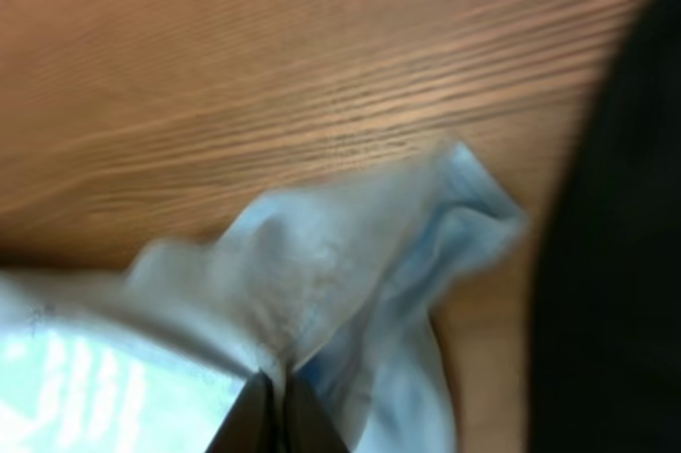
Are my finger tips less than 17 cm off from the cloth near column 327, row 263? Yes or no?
Yes
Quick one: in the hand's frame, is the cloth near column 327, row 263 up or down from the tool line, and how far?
2.5 cm down
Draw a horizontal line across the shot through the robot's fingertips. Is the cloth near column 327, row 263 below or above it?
Above
